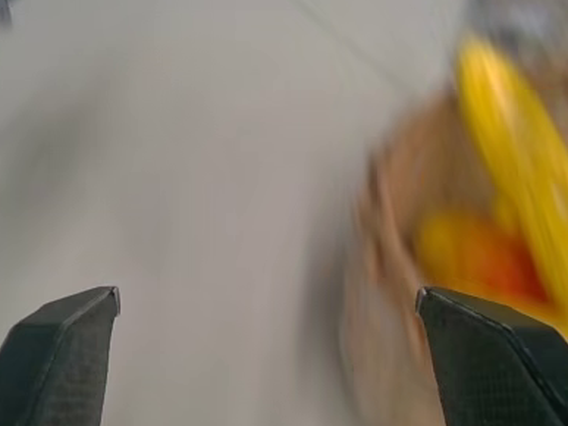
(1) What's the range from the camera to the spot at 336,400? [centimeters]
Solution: 25.5 centimeters
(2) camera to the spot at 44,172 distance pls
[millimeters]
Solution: 356 millimeters
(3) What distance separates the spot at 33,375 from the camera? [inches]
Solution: 2.5 inches
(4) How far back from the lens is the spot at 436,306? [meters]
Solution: 0.101 meters
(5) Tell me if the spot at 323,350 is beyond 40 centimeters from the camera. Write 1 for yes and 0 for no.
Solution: 0
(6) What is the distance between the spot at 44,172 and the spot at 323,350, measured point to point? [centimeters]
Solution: 20.9 centimeters
